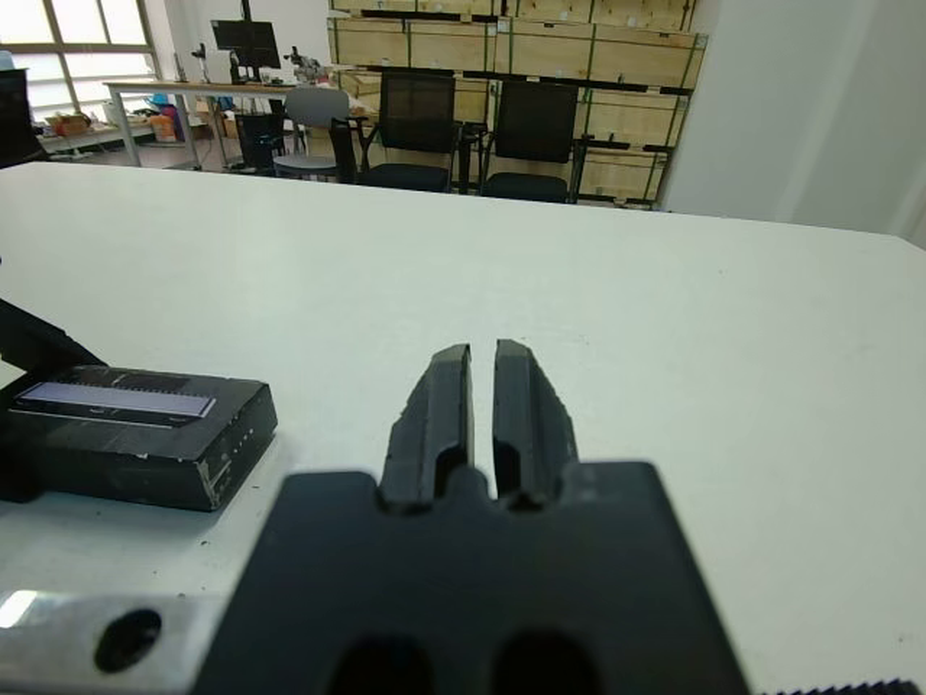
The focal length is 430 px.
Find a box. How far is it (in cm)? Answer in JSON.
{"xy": [161, 461], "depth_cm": 15.7}
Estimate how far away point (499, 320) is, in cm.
30.5
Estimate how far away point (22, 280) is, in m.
0.32
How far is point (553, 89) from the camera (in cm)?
210.6
